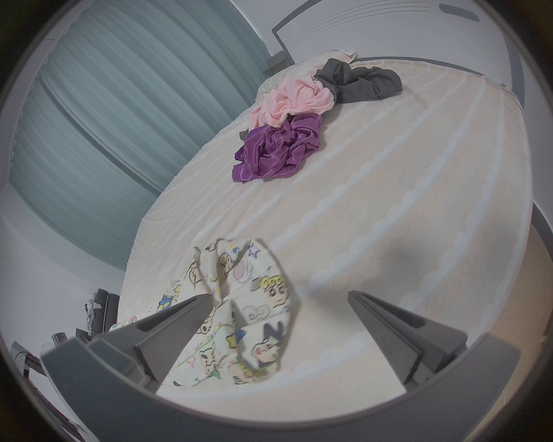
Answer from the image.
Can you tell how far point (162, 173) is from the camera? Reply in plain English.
The distance between the lens and point (162, 173) is 123.0 cm.
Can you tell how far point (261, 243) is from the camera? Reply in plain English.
The distance between the lens and point (261, 243) is 22.6 cm.
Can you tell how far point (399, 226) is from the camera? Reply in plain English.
The distance between the lens and point (399, 226) is 13.4 cm.
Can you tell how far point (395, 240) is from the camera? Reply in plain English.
The distance between the lens and point (395, 240) is 13.1 cm.
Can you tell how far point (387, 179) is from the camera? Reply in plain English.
The distance between the lens and point (387, 179) is 16.6 cm.
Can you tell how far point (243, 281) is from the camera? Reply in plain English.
The distance between the lens and point (243, 281) is 20.7 cm.
